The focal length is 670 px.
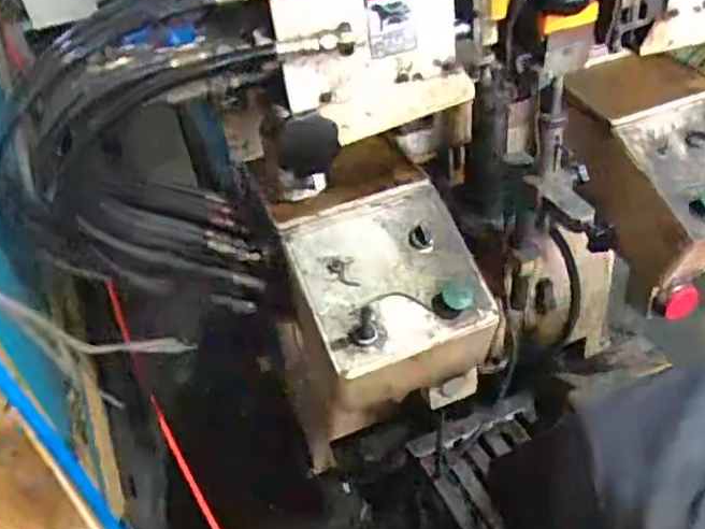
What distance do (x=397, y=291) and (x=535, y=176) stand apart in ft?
0.949

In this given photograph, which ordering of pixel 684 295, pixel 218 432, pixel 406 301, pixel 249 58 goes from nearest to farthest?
pixel 249 58 → pixel 406 301 → pixel 684 295 → pixel 218 432

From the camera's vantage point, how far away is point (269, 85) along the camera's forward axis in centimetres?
69.6

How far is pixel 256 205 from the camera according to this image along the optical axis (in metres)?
0.927

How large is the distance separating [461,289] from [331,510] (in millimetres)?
845

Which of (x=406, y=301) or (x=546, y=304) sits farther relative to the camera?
(x=546, y=304)

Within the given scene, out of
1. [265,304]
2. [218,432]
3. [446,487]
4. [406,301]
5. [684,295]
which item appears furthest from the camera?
[218,432]

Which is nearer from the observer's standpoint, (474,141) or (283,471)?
(474,141)

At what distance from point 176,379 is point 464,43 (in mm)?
833

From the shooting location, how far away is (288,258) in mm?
899

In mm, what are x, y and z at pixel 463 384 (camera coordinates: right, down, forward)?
(169, 181, 996)

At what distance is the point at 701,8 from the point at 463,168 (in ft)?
1.526

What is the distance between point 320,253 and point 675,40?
588 mm

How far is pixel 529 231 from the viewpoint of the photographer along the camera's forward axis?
3.453 ft

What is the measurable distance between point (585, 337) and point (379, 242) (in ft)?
3.548

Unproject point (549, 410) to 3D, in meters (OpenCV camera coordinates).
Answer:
(0.423, 0.313, 1.404)

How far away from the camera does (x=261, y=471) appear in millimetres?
1463

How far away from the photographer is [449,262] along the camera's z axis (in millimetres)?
884

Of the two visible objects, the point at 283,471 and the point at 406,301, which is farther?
the point at 283,471

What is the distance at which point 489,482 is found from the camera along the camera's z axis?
123.6cm

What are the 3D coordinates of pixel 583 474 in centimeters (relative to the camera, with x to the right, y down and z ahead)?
(42.8, 39.0, 121.1)

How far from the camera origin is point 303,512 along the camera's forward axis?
1490mm

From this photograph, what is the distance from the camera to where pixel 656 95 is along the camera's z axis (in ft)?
4.026
